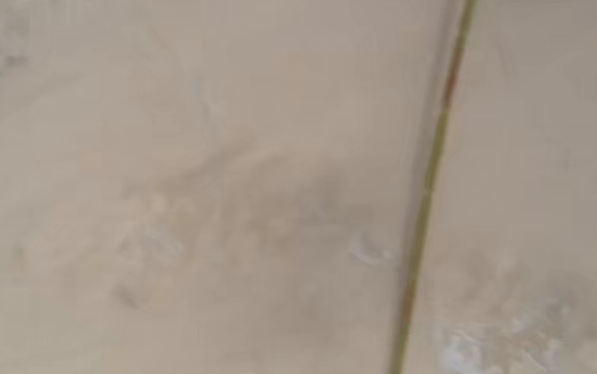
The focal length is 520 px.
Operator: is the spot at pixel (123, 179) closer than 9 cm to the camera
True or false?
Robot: False.
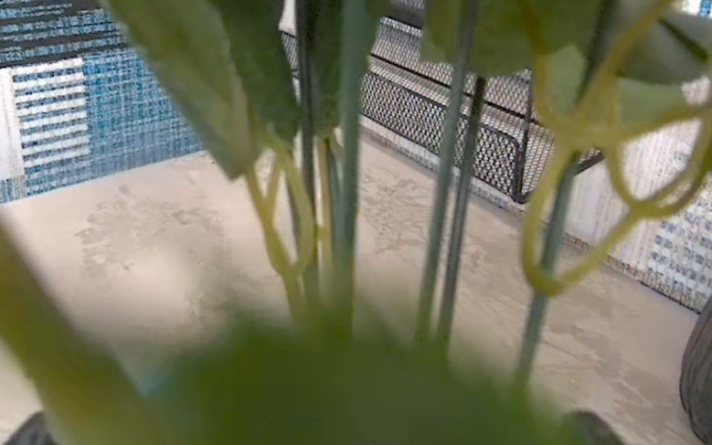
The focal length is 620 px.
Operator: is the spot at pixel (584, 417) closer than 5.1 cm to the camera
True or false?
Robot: False.
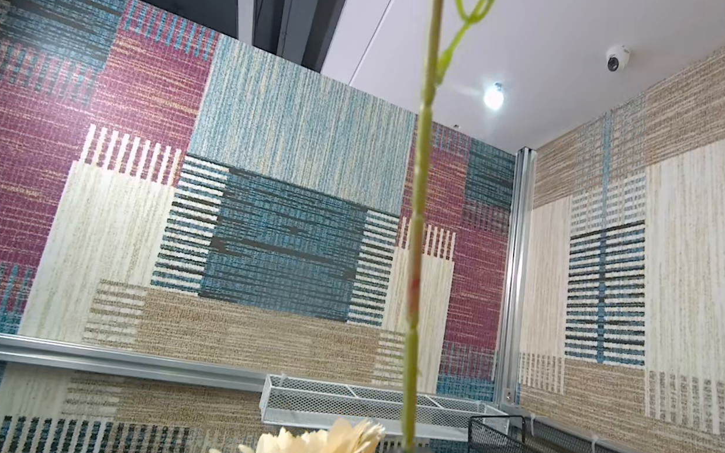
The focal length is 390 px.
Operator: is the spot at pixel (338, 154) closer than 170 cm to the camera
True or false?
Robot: True.
